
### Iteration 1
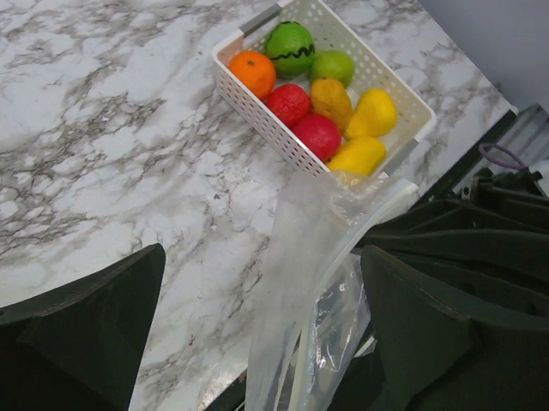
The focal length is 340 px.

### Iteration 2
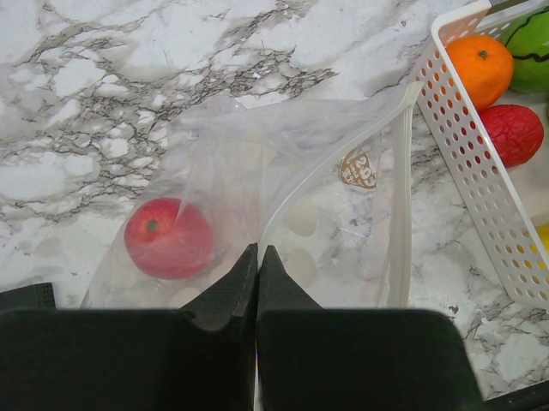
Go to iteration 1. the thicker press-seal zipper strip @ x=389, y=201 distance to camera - 0.23 metres
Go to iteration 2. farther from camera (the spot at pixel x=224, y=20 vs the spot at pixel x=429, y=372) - the spot at pixel x=224, y=20
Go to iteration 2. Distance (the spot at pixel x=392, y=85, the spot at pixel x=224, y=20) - 0.21 metres
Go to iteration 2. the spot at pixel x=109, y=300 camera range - 0.34 metres
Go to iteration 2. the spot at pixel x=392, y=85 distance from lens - 0.38 metres
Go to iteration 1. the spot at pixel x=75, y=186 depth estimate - 0.45 metres
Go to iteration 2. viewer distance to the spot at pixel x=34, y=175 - 0.36 metres
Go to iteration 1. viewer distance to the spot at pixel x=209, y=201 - 0.49 metres
